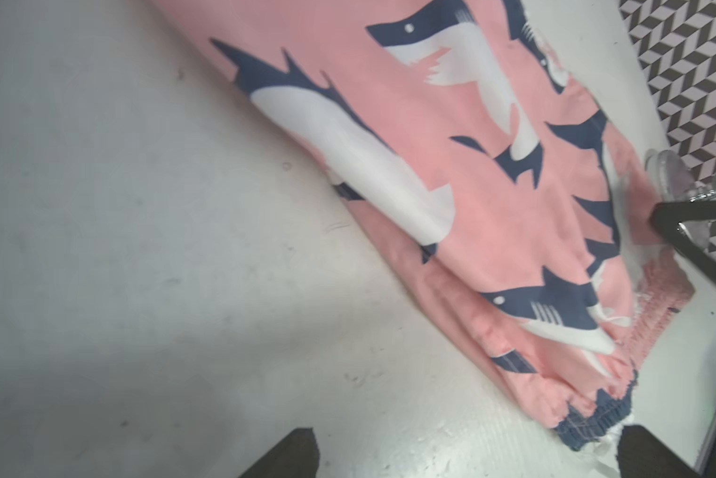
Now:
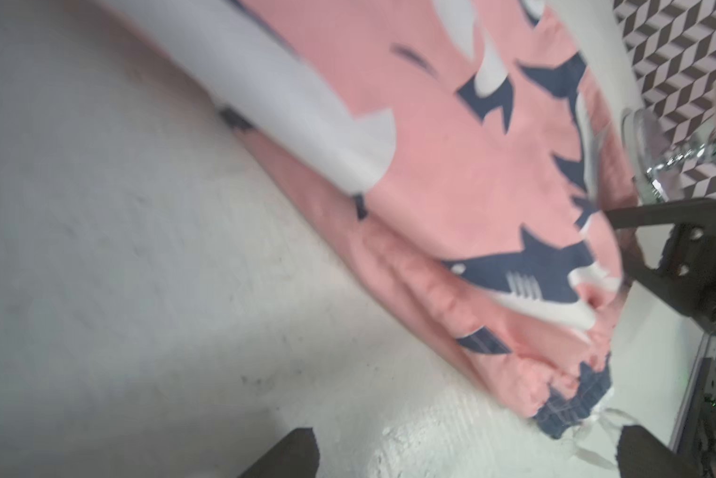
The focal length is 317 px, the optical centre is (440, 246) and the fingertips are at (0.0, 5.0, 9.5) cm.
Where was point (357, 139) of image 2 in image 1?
[431, 207]
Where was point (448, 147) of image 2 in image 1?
[490, 208]
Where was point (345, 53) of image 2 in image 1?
[421, 148]
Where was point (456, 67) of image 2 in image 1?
[497, 140]
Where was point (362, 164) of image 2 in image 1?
[435, 225]
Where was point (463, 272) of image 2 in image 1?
[502, 303]
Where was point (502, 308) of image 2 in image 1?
[530, 334]
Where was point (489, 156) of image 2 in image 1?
[520, 211]
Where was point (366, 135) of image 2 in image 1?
[437, 203]
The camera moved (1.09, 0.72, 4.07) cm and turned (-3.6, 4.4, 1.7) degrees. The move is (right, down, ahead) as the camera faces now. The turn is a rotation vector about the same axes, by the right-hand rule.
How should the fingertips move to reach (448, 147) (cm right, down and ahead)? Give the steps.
In image 1: (490, 208)
Lens distortion: small
With the camera's turn undone = (490, 208) rotated by (3.6, -4.4, -1.7) degrees = (464, 187)
Parallax in y = 187 − 147 = 40 px
Pixels from centre = 187 − 246 = -59 px
Depth = (focal length × move down − pixels from centre × move ahead) ÷ parallax = (317 × 0.72 − (-59) × 4.07) ÷ 40 = (228.24 − (-240.13)) ÷ 40 = 468.37 ÷ 40 = 11.7 cm
Right of the camera ≈ 0.3 cm
Down from the camera ≈ -3.4 cm
Offset = (right, down, depth) − fingertips = (0.3, -3.4, 11.7) − (0.0, 5.0, 9.5) = (0.3, -8.4, 2.2) cm
Between the fingers? no
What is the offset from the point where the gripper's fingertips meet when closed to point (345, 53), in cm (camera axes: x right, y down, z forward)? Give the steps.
In image 1: (421, 148)
Lens distortion: small
With the camera's turn undone = (421, 148) rotated by (3.6, -4.4, -1.7) degrees = (392, 126)
Parallax in y = 126 − 53 = 73 px
Pixels from centre = 126 − 246 = -120 px
Depth = (focal length × move down − pixels from centre × move ahead) ÷ parallax = (317 × 0.72 − (-120) × 4.07) ÷ 73 = (228.24 − (-488.4)) ÷ 73 = 716.64 ÷ 73 = 9.8 cm
Right of the camera ≈ -3.0 cm
Down from the camera ≈ -5.6 cm
Offset = (right, down, depth) − fingertips = (-3.0, -5.6, 9.8) − (0.0, 5.0, 9.5) = (-3.0, -10.6, 0.3) cm
Between the fingers? no
